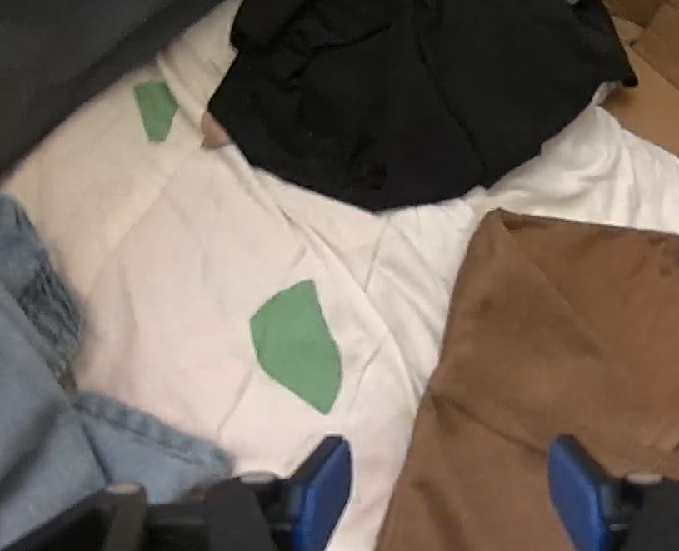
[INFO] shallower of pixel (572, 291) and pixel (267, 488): pixel (267, 488)
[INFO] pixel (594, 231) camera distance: 41 cm
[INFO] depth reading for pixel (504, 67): 39 cm
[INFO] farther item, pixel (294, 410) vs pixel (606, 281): pixel (606, 281)
